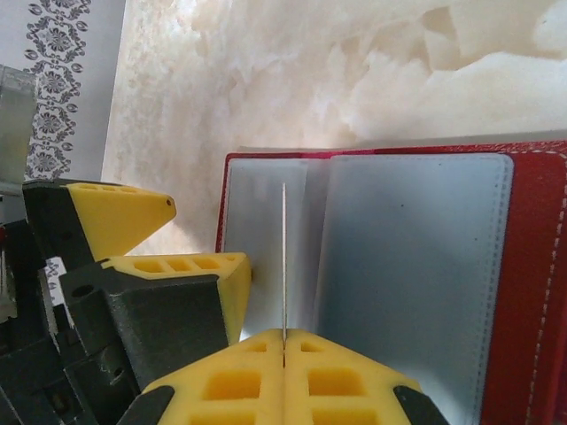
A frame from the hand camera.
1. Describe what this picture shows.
Yellow and black gripper fingers are positioned over a red stitched holder with clear plastic sleeves, lying on a pale marbled surface.
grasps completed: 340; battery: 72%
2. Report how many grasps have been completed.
340 grasps
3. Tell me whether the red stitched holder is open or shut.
open
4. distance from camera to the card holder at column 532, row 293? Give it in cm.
8.0 cm
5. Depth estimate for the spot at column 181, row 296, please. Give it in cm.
11.6 cm
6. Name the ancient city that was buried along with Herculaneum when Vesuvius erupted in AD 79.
Pompeii
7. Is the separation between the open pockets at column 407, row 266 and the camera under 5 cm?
No
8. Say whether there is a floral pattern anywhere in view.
Yes, there is a dark floral pattern on a pale strip at the upper left.
